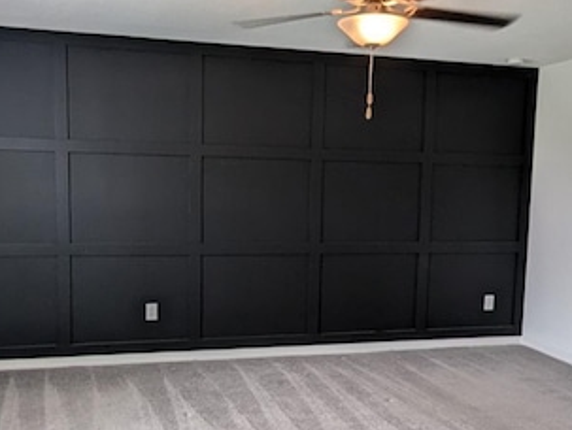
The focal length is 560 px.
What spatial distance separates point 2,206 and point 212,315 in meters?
1.74

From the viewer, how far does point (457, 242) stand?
492cm

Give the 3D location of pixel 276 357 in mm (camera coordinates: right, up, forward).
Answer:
(-79, -1139, 4500)

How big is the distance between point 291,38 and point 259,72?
448mm

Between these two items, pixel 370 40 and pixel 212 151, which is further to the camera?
pixel 212 151

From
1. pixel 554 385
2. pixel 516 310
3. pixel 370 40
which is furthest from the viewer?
pixel 516 310

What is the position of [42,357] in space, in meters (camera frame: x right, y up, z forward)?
(-1.80, -1.05, 4.14)

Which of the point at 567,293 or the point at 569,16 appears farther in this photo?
the point at 567,293

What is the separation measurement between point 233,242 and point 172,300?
0.65 m

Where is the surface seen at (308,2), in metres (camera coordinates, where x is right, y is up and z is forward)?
(0.13, 1.22, 3.21)

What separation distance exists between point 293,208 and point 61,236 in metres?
1.79

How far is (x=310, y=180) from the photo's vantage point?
4.58 m

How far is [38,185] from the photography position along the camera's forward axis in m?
4.06

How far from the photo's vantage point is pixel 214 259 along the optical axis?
14.6ft

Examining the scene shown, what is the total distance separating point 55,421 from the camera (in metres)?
3.21

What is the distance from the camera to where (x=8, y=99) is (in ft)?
13.0

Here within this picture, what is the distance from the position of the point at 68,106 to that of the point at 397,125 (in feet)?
8.52

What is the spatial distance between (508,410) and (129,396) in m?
2.42

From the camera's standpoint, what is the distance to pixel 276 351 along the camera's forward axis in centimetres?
457

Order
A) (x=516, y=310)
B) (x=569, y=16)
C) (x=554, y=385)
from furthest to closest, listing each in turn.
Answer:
(x=516, y=310) > (x=554, y=385) > (x=569, y=16)

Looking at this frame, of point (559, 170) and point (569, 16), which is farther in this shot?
point (559, 170)

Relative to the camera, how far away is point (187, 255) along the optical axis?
4368mm

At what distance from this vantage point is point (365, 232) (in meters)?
4.72
